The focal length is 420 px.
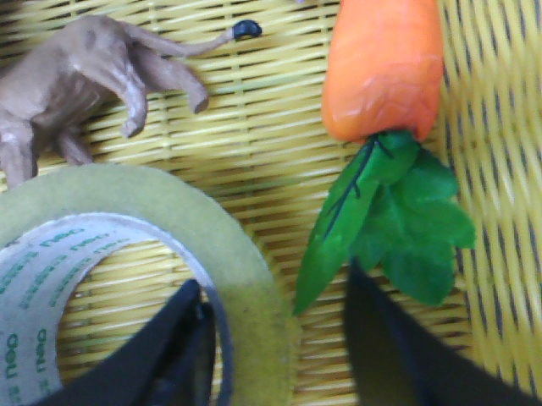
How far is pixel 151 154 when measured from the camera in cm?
17.6

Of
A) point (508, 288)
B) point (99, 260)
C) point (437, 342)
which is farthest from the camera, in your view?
point (99, 260)

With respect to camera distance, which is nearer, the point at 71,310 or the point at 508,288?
the point at 508,288

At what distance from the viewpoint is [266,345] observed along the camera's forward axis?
0.105 m

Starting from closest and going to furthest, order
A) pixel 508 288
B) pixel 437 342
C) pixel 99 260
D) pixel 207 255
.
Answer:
pixel 437 342 → pixel 207 255 → pixel 508 288 → pixel 99 260

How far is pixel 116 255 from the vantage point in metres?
0.169

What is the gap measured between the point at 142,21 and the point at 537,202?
165 millimetres

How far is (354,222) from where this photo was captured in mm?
126

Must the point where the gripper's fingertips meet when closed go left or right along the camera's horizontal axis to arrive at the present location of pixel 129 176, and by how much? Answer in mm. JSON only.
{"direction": "left", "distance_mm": 43}

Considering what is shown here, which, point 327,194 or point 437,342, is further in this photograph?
point 327,194

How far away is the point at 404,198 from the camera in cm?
14.1

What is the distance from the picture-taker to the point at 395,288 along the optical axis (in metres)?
0.156

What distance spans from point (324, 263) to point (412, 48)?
2.90 inches

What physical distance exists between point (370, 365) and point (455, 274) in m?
0.084

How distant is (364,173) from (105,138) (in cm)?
11.1

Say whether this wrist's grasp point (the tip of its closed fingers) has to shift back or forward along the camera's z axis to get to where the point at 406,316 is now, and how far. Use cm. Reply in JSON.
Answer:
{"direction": "back", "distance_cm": 2.8}

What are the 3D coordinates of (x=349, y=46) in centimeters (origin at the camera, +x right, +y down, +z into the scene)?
(2.7, -4.8, 13.8)

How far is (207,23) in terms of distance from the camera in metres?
0.181

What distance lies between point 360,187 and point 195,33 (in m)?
0.103

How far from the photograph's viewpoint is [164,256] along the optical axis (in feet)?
0.550

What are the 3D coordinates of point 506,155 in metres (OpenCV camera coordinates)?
(0.077, -0.012, 0.136)

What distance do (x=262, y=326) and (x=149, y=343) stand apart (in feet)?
0.111

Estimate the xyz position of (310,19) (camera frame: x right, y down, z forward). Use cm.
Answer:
(1.8, -7.4, 17.9)

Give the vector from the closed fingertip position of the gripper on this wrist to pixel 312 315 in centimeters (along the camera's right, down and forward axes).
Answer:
(1.4, 1.5, 4.3)

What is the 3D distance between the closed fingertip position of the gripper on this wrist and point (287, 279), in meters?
0.046

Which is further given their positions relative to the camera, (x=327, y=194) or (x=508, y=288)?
(x=327, y=194)

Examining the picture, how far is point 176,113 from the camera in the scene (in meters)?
0.178
